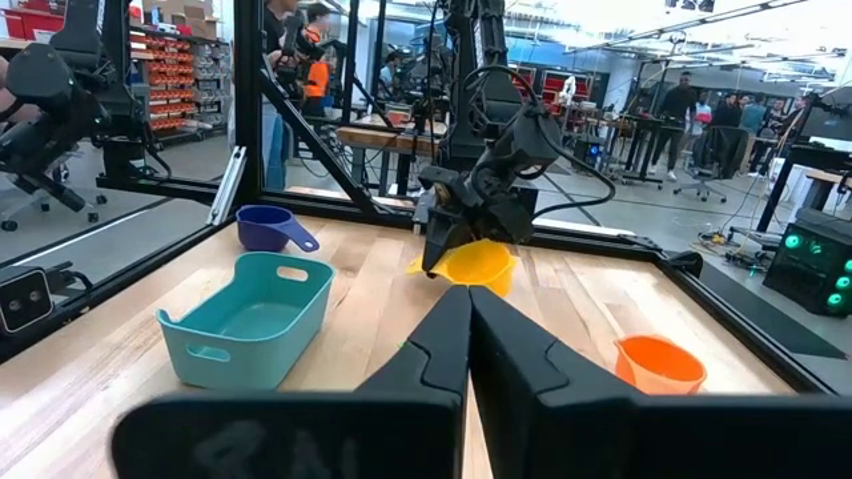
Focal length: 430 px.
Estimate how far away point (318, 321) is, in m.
0.41
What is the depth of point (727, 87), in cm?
458.7
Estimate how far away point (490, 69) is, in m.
0.61
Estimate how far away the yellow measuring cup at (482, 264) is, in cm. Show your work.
Real size ≈ 8.4 cm
Opposite edges: (444, 254), (511, 272)
Size in the image = √((511 - 444)² + (272 - 254)²) = 69 px
Distance from the camera = focal length × real size / size in the image = 430 × 8.4 / 69 = 52.3 cm
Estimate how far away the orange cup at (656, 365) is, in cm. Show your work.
Real size ≈ 7.6 cm
Opposite edges: (617, 365), (702, 365)
Size in the image = 702 - 617 = 85 px
Distance from the camera = focal length × real size / size in the image = 430 × 7.6 / 85 = 38.4 cm
